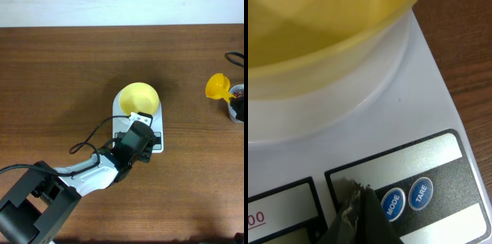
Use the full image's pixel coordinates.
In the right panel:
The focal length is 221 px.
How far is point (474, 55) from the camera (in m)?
0.150
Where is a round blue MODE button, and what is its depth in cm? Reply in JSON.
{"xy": [392, 200], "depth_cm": 10.1}
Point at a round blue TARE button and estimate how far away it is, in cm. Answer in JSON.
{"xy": [420, 193], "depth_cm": 10.3}
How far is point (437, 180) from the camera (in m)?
0.106
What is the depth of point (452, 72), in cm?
14.5
